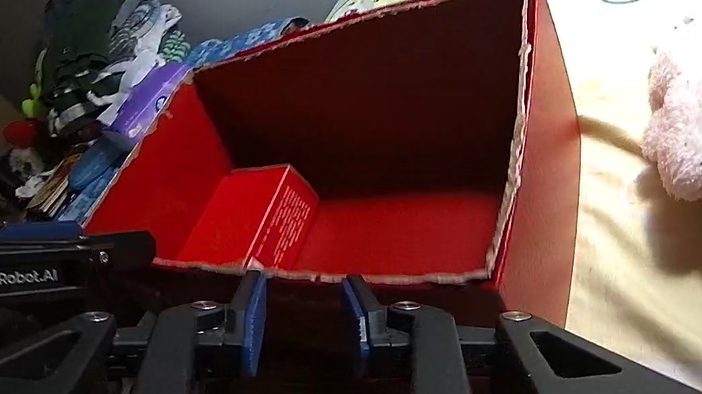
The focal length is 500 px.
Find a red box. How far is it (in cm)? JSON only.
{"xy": [254, 222], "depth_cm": 36.9}
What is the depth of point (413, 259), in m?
0.327
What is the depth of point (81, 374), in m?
0.068
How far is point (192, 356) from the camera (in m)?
0.075
